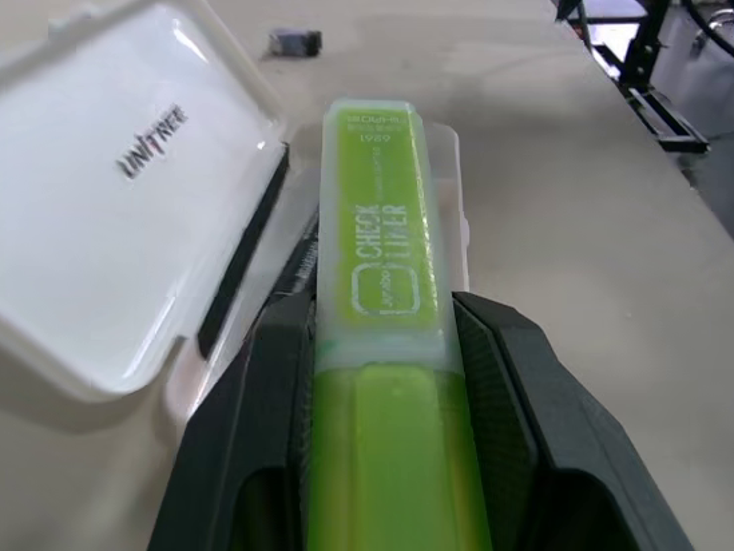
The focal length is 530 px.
Please report the distance between the lens and the highlighter at 381,249.

9.8 cm

How far off is pixel 182,30 from whoever took this picture?

26.0 cm

What's the z-distance of pixel 239,98 from the camera?

28.1 cm

